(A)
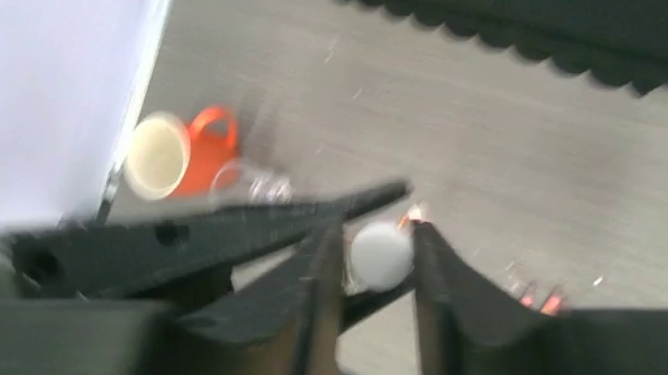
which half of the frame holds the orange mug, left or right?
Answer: left
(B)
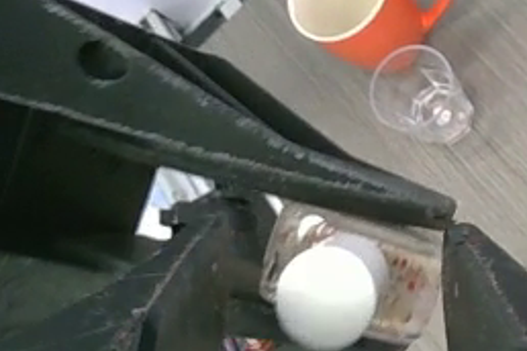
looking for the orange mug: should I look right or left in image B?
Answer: right
